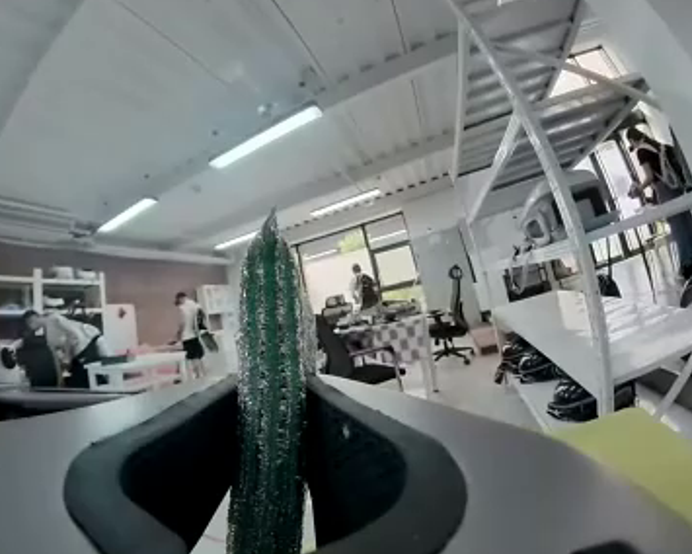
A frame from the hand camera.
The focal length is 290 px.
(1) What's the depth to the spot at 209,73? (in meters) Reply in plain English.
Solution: The camera is separated from the spot at 209,73 by 1.8 metres.
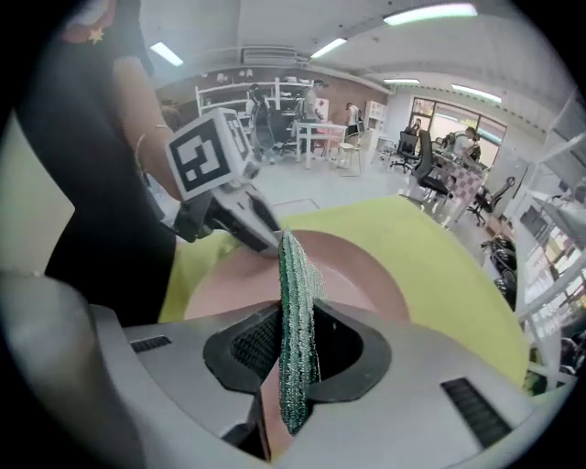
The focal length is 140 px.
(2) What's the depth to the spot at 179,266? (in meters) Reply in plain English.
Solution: The camera is separated from the spot at 179,266 by 0.2 metres.
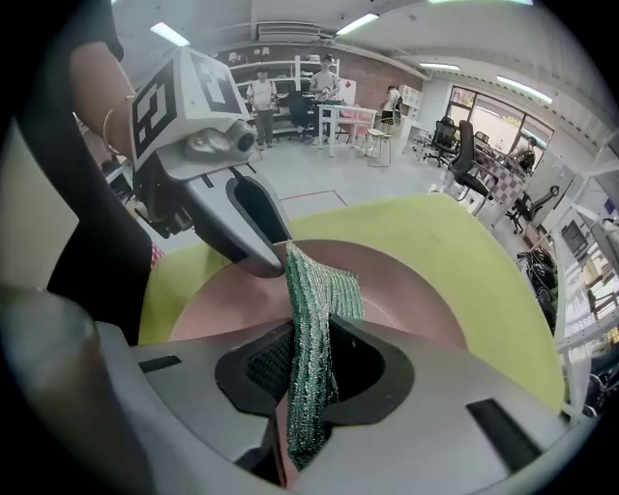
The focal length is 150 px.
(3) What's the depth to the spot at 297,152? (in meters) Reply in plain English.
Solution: The camera is separated from the spot at 297,152 by 2.4 metres.
